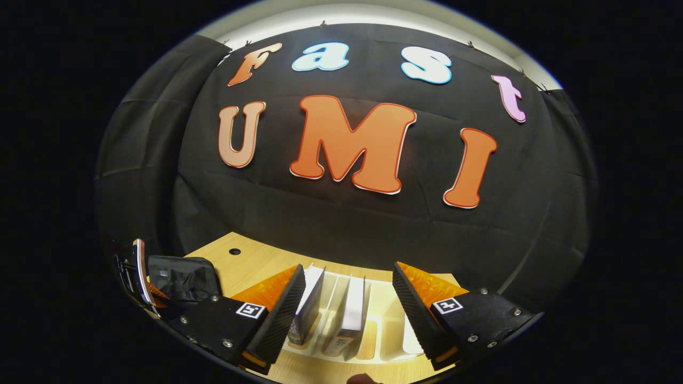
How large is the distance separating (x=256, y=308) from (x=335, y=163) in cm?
48.0

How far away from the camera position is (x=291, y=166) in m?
0.541

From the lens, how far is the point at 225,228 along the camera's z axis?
747 mm

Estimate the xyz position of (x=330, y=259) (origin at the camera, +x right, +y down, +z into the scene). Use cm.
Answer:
(-5.4, 29.4, 67.3)

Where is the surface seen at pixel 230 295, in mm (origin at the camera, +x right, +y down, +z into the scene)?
(-348, 341, 355)

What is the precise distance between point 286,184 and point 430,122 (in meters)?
0.525

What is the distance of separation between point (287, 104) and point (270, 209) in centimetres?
45.0

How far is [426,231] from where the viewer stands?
0.541 meters

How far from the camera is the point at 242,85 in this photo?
0.493 metres

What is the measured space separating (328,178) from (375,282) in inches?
14.40

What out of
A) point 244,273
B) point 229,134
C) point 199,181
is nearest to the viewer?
point 244,273

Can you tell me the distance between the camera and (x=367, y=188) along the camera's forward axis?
0.517 metres

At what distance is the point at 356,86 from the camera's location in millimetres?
431

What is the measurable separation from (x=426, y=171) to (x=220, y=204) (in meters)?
0.901

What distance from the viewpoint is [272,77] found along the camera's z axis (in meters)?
0.467

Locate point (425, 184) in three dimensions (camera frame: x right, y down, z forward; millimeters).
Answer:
(250, -44, 483)

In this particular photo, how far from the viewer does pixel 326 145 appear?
1.619 feet

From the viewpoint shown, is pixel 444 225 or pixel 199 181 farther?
pixel 199 181

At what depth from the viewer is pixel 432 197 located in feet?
1.617

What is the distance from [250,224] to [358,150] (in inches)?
23.25

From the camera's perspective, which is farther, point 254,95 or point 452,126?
point 254,95

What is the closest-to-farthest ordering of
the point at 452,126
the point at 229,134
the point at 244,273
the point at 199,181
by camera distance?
the point at 452,126
the point at 244,273
the point at 229,134
the point at 199,181

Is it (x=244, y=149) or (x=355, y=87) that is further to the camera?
(x=244, y=149)
